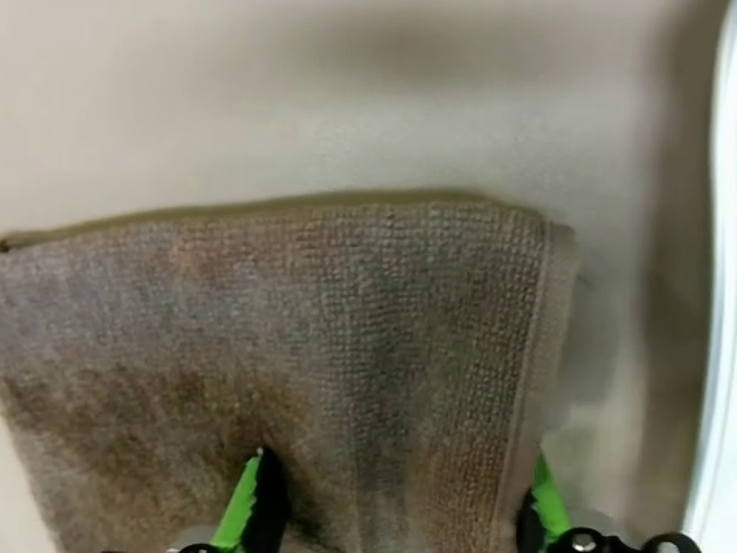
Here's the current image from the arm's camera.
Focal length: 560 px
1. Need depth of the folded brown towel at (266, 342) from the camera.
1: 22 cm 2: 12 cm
2
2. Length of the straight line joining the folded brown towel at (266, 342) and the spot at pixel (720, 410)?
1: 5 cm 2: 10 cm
2
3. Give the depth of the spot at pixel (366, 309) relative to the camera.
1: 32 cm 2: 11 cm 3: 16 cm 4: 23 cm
2
